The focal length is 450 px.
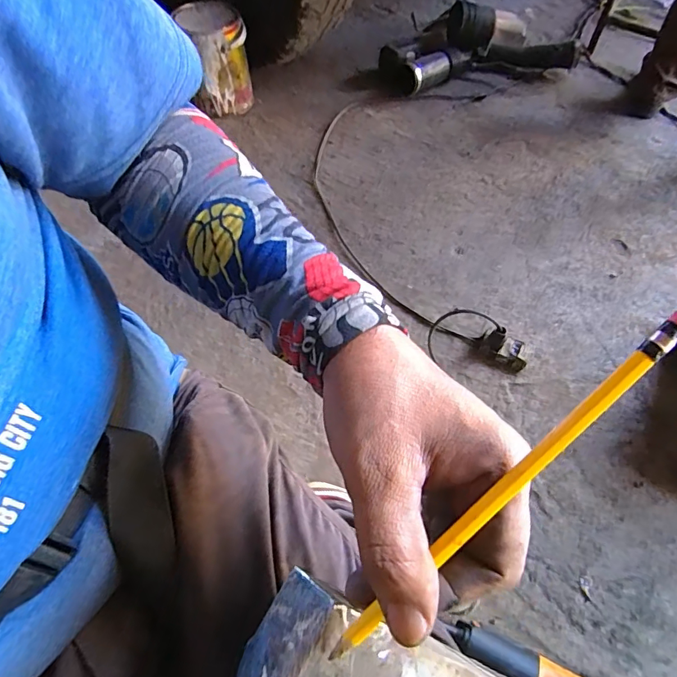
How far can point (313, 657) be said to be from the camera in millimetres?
175

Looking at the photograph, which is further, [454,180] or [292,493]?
[454,180]

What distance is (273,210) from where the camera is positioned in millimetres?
242

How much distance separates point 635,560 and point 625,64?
5.008 ft

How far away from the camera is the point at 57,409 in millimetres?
217

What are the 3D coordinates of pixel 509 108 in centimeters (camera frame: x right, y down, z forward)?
(49.6, -66.2, 127.5)

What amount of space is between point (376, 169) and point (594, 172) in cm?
55.6

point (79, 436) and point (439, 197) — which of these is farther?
point (439, 197)

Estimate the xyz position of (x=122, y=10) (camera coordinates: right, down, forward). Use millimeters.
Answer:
(-91, -139, 196)

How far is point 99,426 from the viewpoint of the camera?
0.803 ft

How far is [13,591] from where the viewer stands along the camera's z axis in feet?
0.722

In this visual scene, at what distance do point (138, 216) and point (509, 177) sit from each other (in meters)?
1.051

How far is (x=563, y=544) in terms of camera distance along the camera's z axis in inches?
25.82

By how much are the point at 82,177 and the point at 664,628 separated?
0.849m

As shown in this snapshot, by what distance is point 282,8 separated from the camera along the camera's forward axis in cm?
132.3

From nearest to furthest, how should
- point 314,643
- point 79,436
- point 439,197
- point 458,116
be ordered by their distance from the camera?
point 314,643
point 79,436
point 439,197
point 458,116

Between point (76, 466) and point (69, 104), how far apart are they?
0.168 metres

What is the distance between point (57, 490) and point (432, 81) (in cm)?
141.2

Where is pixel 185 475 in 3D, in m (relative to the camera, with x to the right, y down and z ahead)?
(-0.096, 0.086, 0.283)

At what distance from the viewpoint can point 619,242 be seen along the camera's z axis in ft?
3.228

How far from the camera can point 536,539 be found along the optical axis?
662 mm

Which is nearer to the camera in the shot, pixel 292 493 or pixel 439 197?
pixel 292 493

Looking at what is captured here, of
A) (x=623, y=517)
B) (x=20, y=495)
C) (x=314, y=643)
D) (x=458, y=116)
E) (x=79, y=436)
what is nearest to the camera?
(x=314, y=643)
